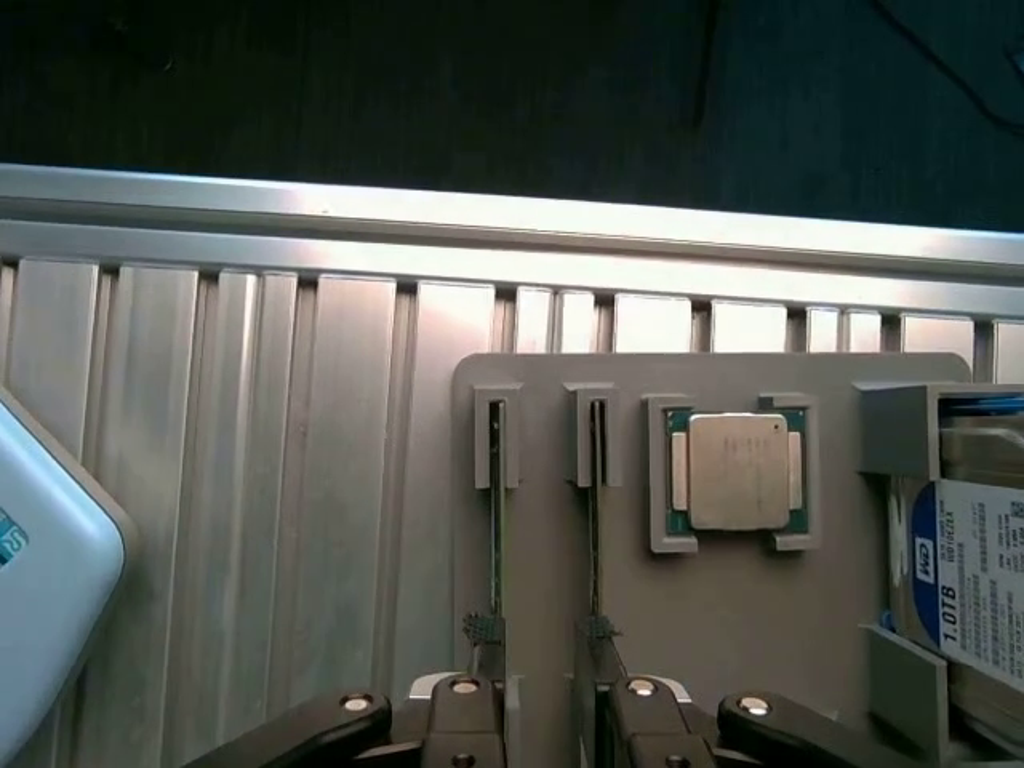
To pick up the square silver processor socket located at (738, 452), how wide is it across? about 3.7 centimetres
